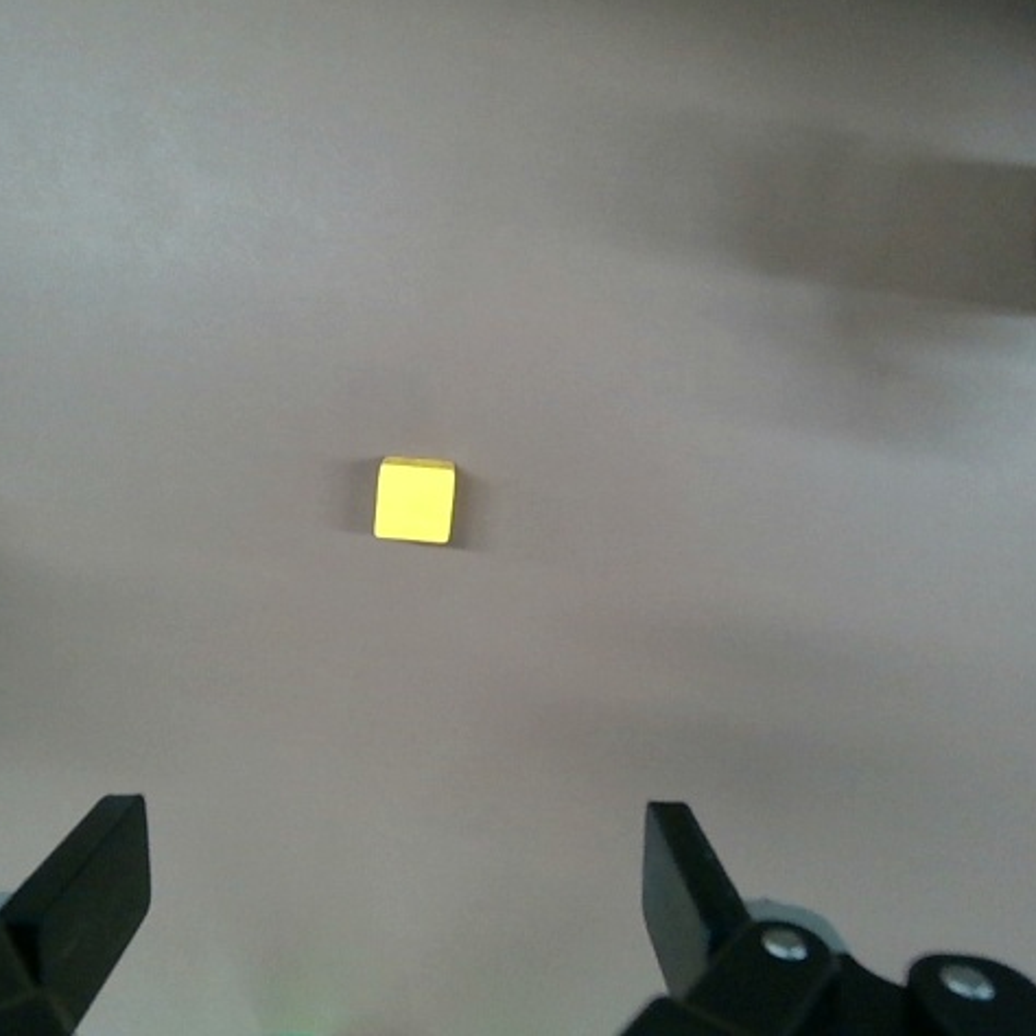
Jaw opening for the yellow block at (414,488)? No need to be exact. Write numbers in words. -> five centimetres
